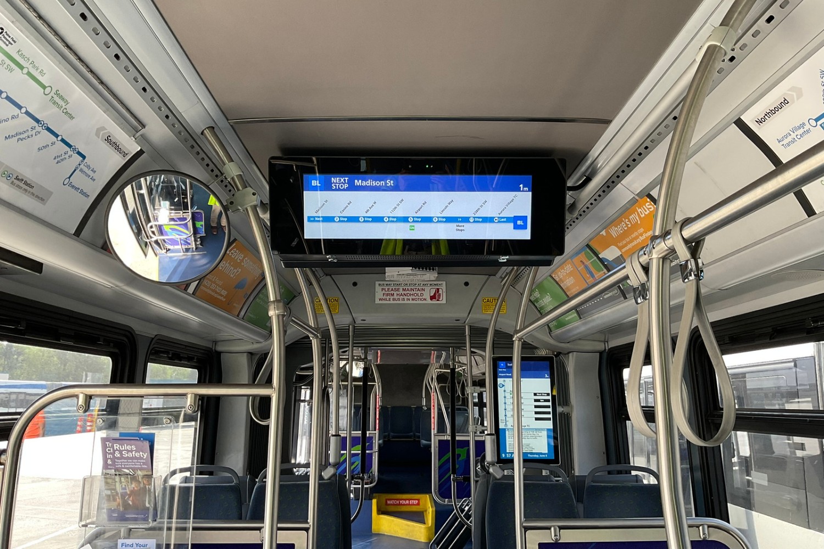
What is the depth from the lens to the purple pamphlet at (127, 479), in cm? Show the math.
Edge pixels: (126, 437), (129, 521)
Physical size across the line of sight ≈ 26.2 cm
Size in the image = sqrt((129 - 126)^2 + (521 - 437)^2) = 84 px
Focal length ≈ 560 px
Depth = focal length * physical size / size in the image = 560 * 26.2 / 84 = 174.7 cm
